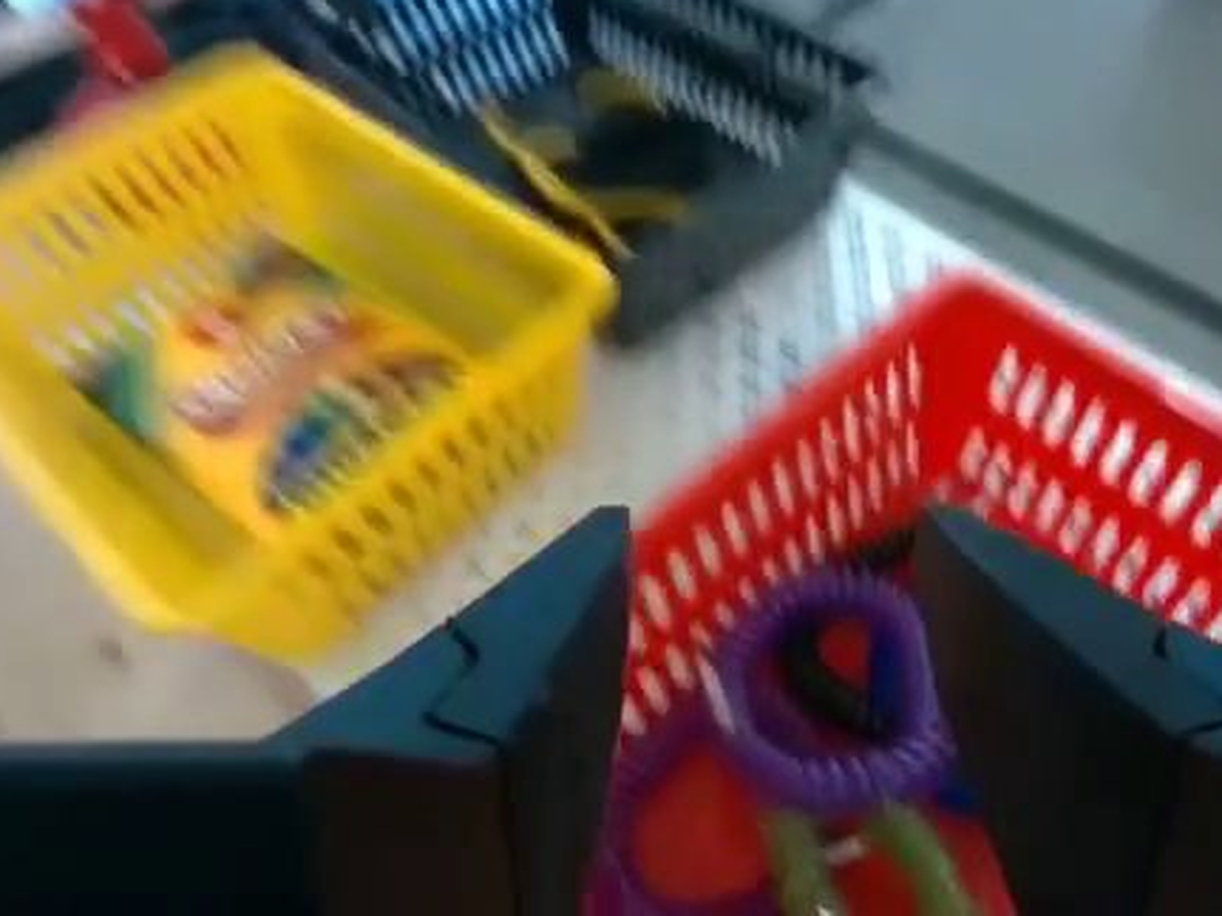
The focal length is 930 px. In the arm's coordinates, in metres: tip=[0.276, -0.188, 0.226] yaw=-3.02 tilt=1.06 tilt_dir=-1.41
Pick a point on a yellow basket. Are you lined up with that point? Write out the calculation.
Yellow basket: at (92, 233)
Going straight down, the gripper lands at: (798, 787)
Gap right in the image ≈ -0.180 m
Gap up in the image ≈ 0.138 m
Image right, in the arm's axes = (cos(yaw), sin(yaw)) = (cos(-3.02), sin(-3.02)) = (-0.993, -0.121)
Image up, in the arm's axes = (-sin(yaw), cos(yaw)) = (0.121, -0.993)
Move = gap right · image right + gap up · image up = -0.180 · (-0.993, -0.121) + 0.138 · (0.121, -0.993) = (0.195, -0.115) m
Target = tip + move = (0.276, -0.188) + (0.195, -0.115) = (0.471, -0.303) m
Distance to move = √(0.195² + (-0.115)²) = 0.226 m
Lined up (within 0.02 m)? 0.226 ≥ 0.02, so no
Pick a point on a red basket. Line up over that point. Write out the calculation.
Red basket: at (990, 409)
Going straight down, the gripper lands at: (798, 787)
Gap right in the image ≈ 0.049 m
Gap up in the image ≈ 0.079 m
Image right, in the arm's axes = (cos(yaw), sin(yaw)) = (cos(-3.02), sin(-3.02)) = (-0.993, -0.121)
Image up, in the arm's axes = (-sin(yaw), cos(yaw)) = (0.121, -0.993)
Move = gap right · image right + gap up · image up = 0.049 · (-0.993, -0.121) + 0.079 · (0.121, -0.993) = (-0.039, -0.084) m
Target = tip + move = (0.276, -0.188) + (-0.039, -0.084) = (0.237, -0.272) m
Distance to move = √((-0.039)² + (-0.084)²) = 0.093 m
Lined up already (within 0.02 m)? 0.093 ≥ 0.02, so no
